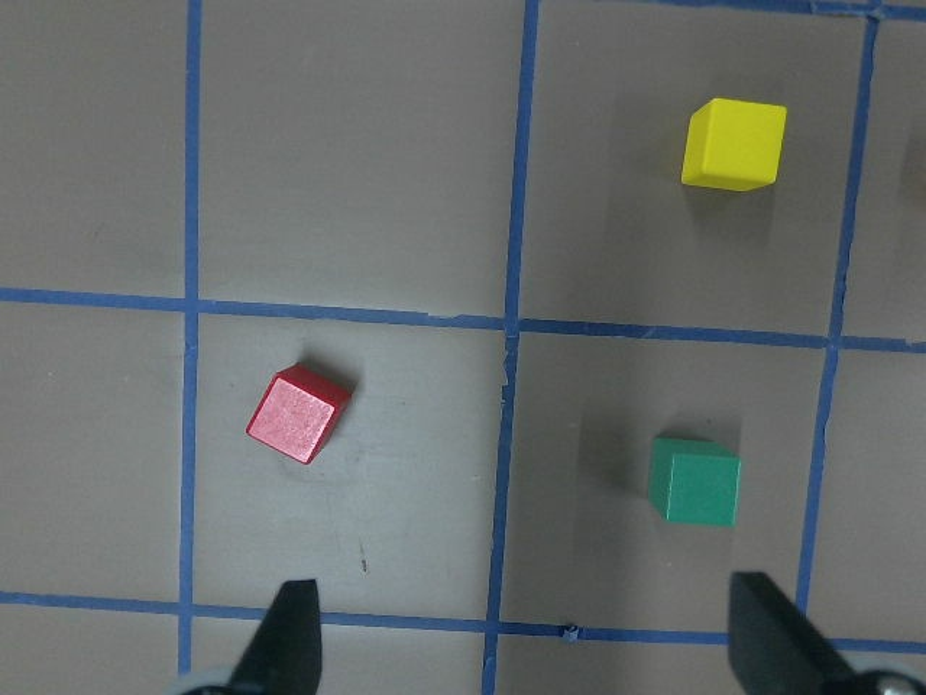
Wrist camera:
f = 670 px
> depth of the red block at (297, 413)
I'd estimate 17.9in.
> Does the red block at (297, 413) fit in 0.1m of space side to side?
Yes
